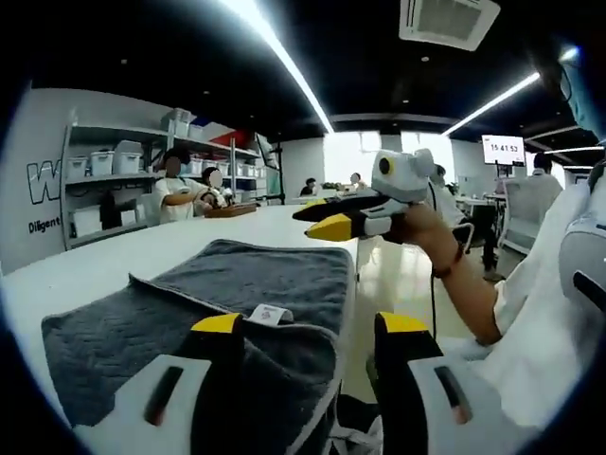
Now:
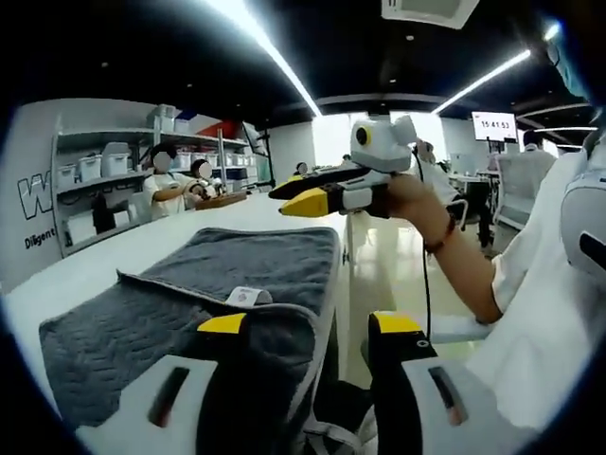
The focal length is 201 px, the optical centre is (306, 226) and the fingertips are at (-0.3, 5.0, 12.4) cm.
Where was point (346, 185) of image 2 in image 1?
[368, 213]
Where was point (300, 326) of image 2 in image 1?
[322, 346]
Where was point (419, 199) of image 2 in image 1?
[432, 227]
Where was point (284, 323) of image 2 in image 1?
[307, 343]
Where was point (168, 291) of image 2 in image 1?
[186, 302]
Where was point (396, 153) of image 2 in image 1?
[415, 184]
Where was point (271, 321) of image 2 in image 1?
[294, 341]
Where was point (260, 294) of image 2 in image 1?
[284, 313]
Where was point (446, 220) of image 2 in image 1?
[454, 248]
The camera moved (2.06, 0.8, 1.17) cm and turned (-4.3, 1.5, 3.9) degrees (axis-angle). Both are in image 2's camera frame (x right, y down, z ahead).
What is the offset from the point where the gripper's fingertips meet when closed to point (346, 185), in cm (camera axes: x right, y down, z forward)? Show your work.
Match in image 1: (368, 213)
Lens distortion: too large to triangulate
Depth by eye ≈ 21.0 cm
Right of the camera ≈ 4.3 cm
Down from the camera ≈ -4.5 cm
Offset = (right, down, depth) - fingertips = (4.3, -4.5, 21.0) - (-0.3, 5.0, 12.4) = (4.6, -9.5, 8.6) cm
If I closed now, would that point be between the fingertips? no
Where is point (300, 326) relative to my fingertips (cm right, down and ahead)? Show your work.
Match in image 1: (322, 346)
Lens distortion: too large to triangulate
Depth by eye ≈ 13.9 cm
Right of the camera ≈ -0.4 cm
Down from the camera ≈ 7.6 cm
Offset = (right, down, depth) - fingertips = (-0.4, 7.6, 13.9) - (-0.3, 5.0, 12.4) = (-0.1, 2.6, 1.5) cm
If I closed now, would that point be between the fingertips? no
